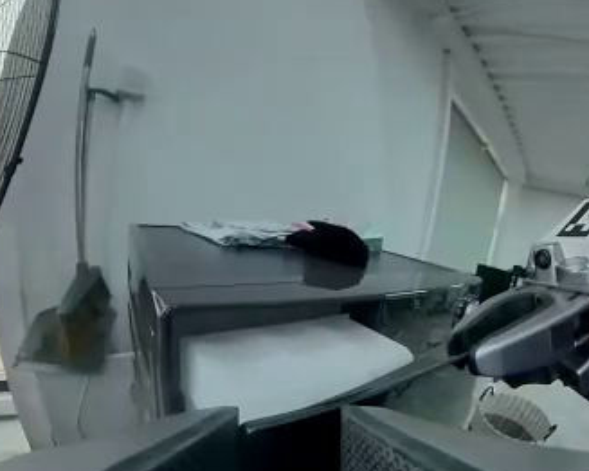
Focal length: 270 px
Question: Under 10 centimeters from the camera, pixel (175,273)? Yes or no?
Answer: no

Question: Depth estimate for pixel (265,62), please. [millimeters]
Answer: 975 millimeters

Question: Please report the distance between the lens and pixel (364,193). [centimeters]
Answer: 148.9 centimeters

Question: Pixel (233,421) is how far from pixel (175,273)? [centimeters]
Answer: 16.3 centimeters

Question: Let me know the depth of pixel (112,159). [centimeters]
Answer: 69.8 centimeters

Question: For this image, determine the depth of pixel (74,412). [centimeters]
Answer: 47.8 centimeters

